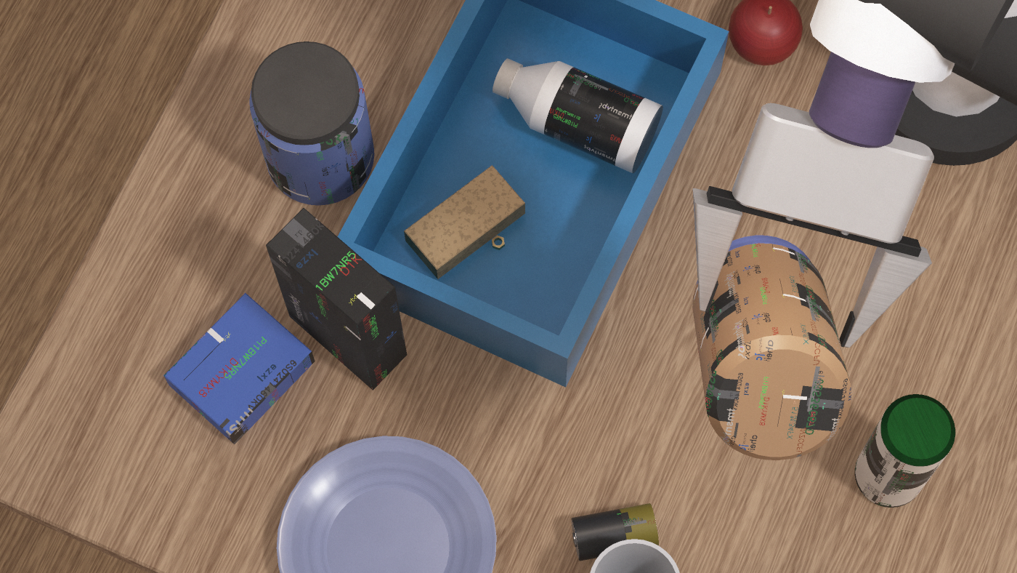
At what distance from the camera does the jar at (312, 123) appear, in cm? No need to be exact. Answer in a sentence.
That's 157 centimeters.

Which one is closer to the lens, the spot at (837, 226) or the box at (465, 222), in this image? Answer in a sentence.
The spot at (837, 226) is in front.

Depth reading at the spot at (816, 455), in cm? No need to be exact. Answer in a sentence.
The camera is 162 centimeters from the spot at (816, 455).

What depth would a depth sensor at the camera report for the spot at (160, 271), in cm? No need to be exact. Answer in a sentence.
It's about 167 centimeters away.

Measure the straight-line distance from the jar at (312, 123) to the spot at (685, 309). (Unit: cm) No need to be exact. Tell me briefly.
Straight line: 33 centimeters.

